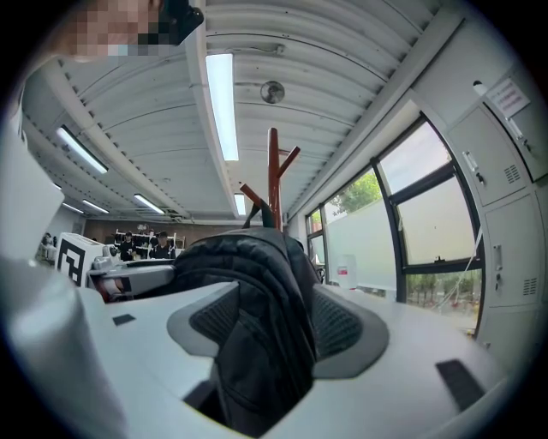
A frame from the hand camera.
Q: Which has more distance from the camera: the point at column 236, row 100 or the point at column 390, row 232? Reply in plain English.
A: The point at column 390, row 232 sits farther back.
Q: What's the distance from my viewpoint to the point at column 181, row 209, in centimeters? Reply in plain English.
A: Looks like 371 cm.
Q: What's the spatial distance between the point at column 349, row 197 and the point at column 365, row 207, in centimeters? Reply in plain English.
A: 45 cm
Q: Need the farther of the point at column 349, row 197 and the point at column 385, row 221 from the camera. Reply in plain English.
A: It would be the point at column 349, row 197.
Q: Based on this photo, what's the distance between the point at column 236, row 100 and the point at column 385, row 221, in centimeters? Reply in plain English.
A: About 248 cm, straight-line.
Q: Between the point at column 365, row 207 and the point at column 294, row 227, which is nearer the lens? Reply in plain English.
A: The point at column 365, row 207 is the nearer one.
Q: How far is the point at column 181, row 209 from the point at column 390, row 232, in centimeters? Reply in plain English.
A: My estimate is 523 cm.
